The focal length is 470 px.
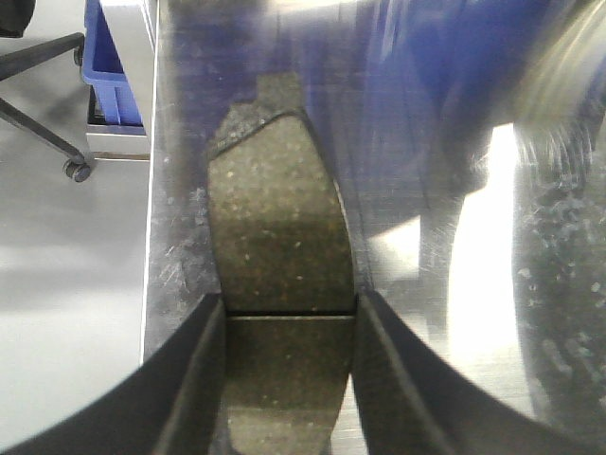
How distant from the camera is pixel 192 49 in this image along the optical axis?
46.9 cm

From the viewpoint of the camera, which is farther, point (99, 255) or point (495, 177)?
point (99, 255)

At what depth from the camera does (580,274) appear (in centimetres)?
40.9

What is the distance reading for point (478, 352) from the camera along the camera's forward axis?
0.374m

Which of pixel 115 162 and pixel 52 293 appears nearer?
pixel 52 293

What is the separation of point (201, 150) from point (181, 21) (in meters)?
0.150

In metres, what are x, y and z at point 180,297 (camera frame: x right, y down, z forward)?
(-0.088, 0.073, 0.373)

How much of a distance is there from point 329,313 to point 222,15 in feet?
1.440

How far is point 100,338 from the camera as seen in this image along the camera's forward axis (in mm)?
1087

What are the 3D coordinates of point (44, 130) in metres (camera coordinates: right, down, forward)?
(-0.617, -0.187, 1.183)

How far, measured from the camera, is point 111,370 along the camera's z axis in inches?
41.80

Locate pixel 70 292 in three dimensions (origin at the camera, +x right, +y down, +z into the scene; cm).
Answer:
(-52.7, 20.8, 112.5)

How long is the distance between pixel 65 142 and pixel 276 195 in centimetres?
125.3

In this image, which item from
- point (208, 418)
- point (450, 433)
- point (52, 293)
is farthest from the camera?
point (52, 293)

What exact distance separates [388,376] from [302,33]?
454 mm

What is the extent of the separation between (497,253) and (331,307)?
33.6cm

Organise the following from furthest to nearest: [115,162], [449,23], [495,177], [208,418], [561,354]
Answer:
[115,162]
[449,23]
[495,177]
[561,354]
[208,418]

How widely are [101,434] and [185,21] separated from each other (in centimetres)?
48.0

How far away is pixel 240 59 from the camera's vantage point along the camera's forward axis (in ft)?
1.539

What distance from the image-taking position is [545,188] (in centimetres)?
44.1

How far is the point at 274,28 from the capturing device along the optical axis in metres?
0.488

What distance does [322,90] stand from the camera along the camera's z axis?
1.521 feet
